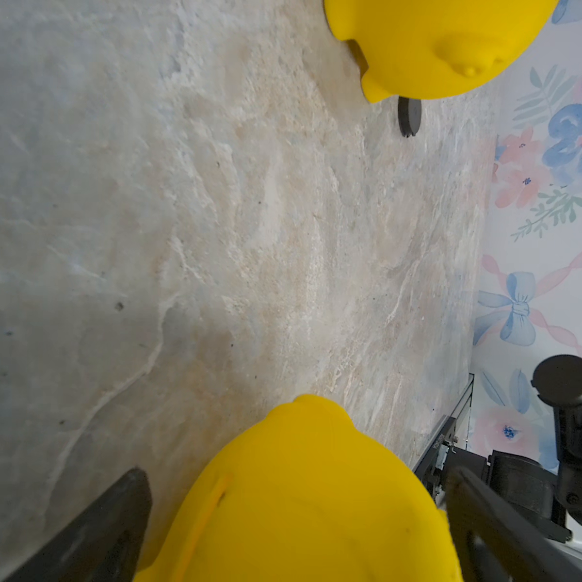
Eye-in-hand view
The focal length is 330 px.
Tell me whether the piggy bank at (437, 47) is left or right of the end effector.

right

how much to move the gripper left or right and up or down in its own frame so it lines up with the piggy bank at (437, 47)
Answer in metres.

0.063 metres to the right; 0.116 metres up

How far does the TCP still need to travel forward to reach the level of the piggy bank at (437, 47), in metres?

0.117 metres

